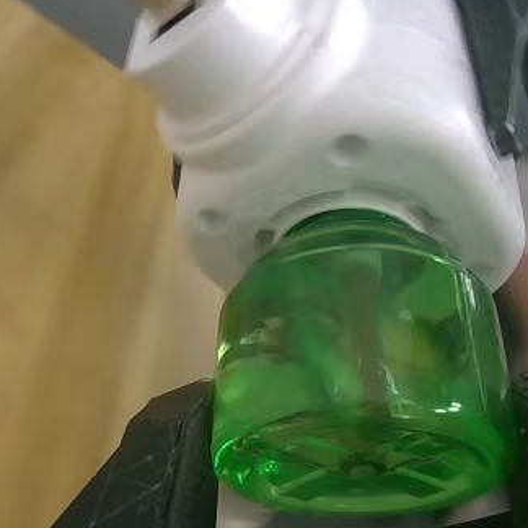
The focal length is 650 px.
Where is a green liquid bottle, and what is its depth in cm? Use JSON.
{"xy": [364, 378], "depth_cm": 7.5}
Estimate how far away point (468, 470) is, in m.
0.086
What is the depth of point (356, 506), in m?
0.097
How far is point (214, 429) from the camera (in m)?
0.083
